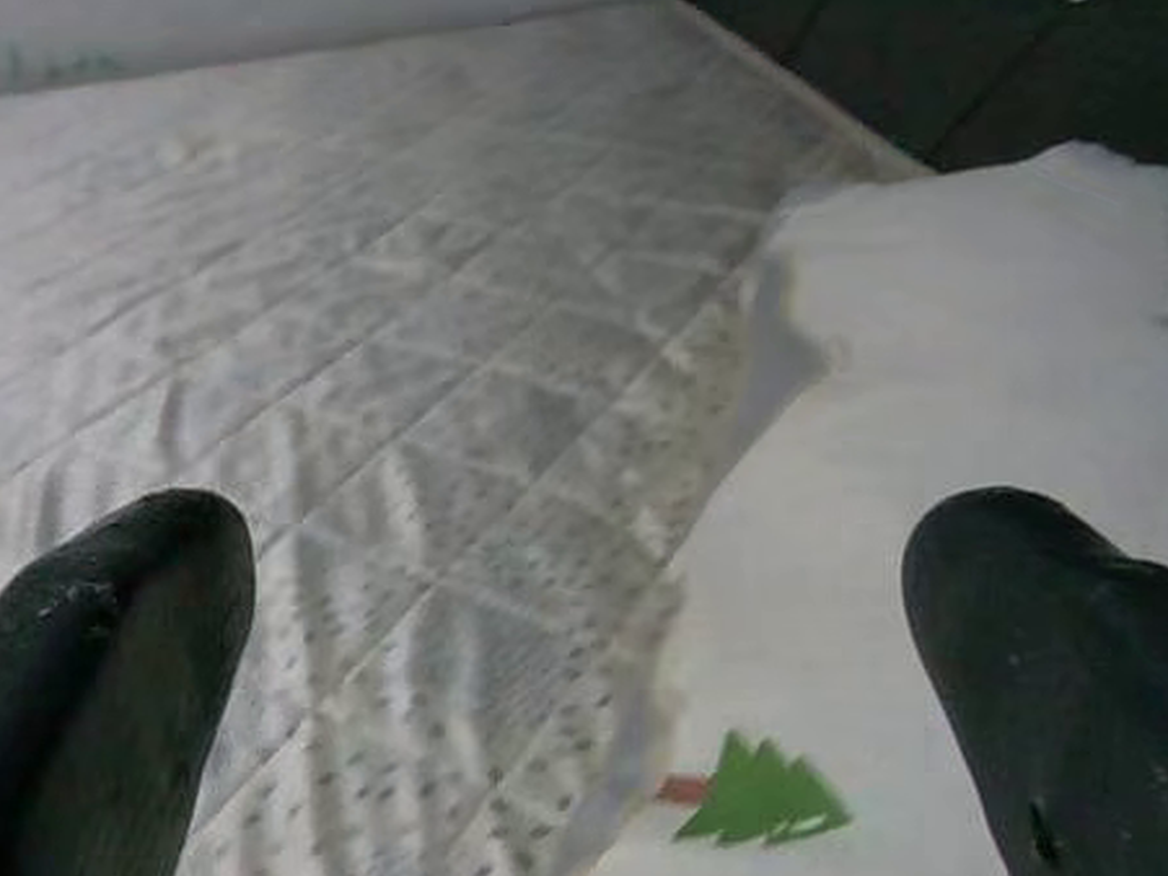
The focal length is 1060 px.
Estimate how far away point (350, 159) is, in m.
0.974
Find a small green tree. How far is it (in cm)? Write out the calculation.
Pixel: (754, 794)
Edges: (659, 789), (835, 789)
Span in pixels = 835 − 659 = 176 px
Physical span ≈ 5.3 cm
Depth = focal length × physical span / span in pixels = 1060 × 5.3 / 176 = 31.9 cm
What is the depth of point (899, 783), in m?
0.292
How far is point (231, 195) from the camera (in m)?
0.931
